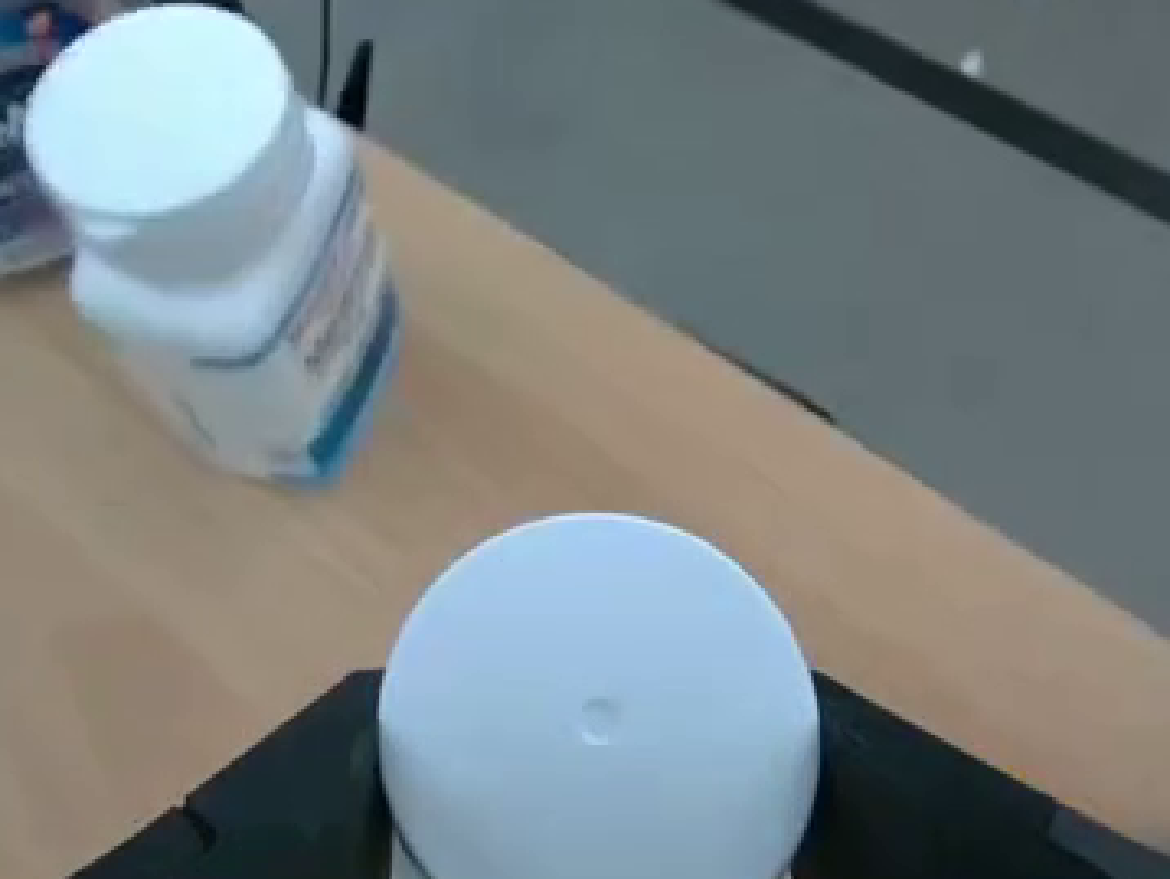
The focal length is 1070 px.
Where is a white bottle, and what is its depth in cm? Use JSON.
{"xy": [194, 168], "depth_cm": 15.4}
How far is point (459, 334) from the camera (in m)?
0.24
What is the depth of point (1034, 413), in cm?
121.8
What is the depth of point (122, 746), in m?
0.21
